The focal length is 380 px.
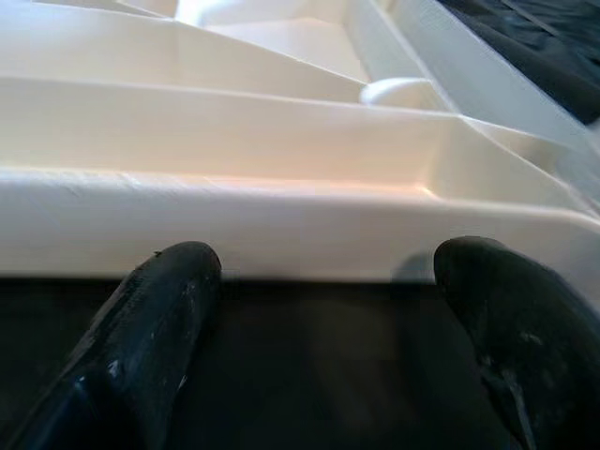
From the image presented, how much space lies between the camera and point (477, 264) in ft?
0.275

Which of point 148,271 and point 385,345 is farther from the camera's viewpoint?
point 385,345

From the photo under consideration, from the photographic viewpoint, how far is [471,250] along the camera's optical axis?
0.287 feet

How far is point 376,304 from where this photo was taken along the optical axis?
0.388ft

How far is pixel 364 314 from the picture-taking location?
0.381 ft

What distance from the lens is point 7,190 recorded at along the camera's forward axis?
85mm

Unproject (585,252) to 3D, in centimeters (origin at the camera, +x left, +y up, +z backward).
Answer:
(-8.3, -0.9, -10.9)

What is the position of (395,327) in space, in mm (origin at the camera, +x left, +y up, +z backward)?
(-29, -32, -113)

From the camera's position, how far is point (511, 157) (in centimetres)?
12.9

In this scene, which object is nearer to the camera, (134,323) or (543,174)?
(134,323)

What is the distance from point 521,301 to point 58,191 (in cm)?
10.2

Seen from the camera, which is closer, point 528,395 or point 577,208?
point 528,395

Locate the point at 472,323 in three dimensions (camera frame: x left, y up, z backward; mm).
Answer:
(-39, -23, -84)

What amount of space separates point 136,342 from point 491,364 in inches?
2.66

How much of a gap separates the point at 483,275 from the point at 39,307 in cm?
11.0

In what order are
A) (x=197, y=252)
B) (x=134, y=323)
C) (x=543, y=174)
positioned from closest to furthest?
(x=134, y=323)
(x=197, y=252)
(x=543, y=174)

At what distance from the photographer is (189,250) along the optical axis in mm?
87

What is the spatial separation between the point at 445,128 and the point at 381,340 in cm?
8.6

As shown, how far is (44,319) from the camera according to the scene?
0.318 feet

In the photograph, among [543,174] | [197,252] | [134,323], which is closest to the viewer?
[134,323]

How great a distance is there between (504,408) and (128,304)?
2.81 inches

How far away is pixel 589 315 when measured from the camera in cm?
6.2

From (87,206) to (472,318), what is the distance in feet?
0.306
